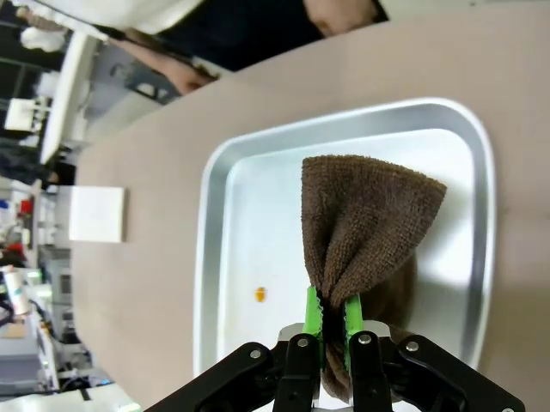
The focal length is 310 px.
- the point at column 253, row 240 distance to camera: 33.1 cm
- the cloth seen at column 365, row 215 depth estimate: 12.3 cm
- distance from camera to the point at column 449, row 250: 20.2 cm
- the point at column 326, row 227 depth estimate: 13.0 cm
